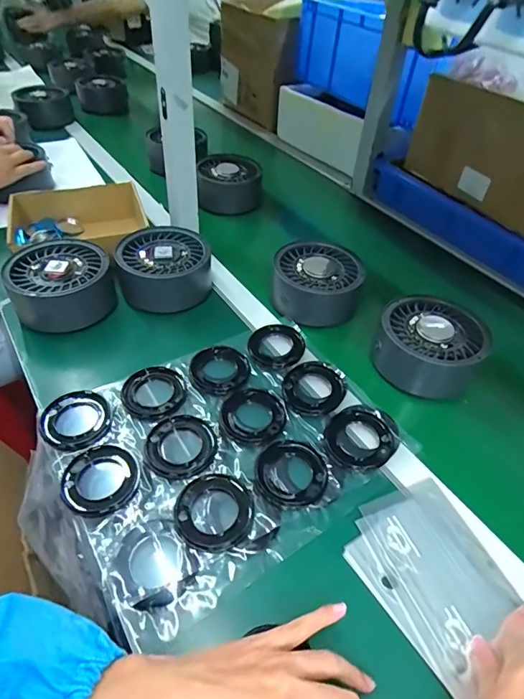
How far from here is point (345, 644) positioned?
38.1cm

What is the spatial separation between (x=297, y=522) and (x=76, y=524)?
21.7 cm

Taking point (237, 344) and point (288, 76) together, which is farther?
point (288, 76)

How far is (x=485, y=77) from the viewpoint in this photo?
2.418 ft

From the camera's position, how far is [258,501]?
1.453 feet

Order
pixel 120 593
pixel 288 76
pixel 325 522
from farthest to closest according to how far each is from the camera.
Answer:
pixel 288 76
pixel 325 522
pixel 120 593

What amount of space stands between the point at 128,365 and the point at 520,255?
2.256 feet

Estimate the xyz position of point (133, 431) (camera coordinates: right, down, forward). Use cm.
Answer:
(-14.7, 9.4, 49.5)

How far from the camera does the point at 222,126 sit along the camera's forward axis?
1304 mm

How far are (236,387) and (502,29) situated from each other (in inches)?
16.34

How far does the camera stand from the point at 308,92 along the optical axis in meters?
1.153

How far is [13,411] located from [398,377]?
0.883m

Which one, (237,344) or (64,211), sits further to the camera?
(64,211)

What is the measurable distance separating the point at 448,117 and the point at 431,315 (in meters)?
0.409

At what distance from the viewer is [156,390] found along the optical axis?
1.763 feet

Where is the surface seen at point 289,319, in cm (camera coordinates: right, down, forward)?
(4.1, -4.5, 64.9)

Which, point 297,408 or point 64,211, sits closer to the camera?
point 297,408

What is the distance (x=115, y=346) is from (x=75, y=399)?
0.142 meters

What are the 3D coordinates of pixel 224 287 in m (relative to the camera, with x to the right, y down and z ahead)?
(-0.061, -0.101, 0.703)

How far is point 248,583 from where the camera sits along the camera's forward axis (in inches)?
15.73

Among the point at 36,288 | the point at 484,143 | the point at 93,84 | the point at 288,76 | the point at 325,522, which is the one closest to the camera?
the point at 325,522

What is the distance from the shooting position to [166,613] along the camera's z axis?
0.374m

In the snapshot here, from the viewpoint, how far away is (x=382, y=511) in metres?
0.448
